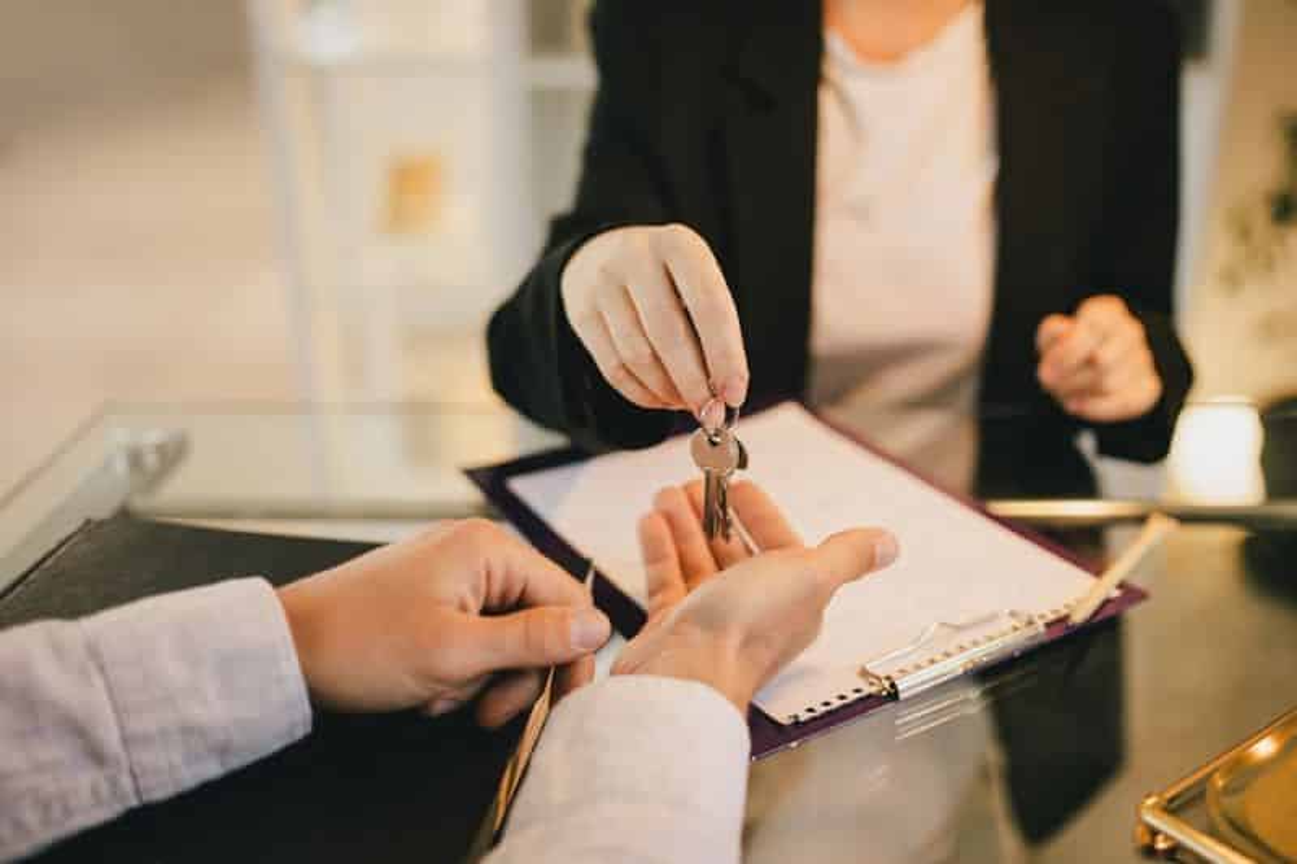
please estimate depth for the shirt cuff @ <200, 683>
I need it in m.
=> 0.703 m
Can you tell how far the purple clipboard @ <634, 613> is from the camera in m?
=> 0.834 m
What's the depth to the clipboard clip in m?
=> 0.804 m
Say the depth of the clipboard @ <874, 671>. I need it in m.
=> 0.785 m
Say which is nearer to the lens: the white shirt sleeve @ <633, 777> or the surface at <226, 485>.
=> the white shirt sleeve @ <633, 777>
Along the viewing direction, how far away is the surface at <354, 634> in m?
=> 0.728 m
Need depth of the surface at <527, 710> from the camera. I need it in m.
=> 0.742 m
the depth at the surface at <683, 702> in m?
=> 0.695 m
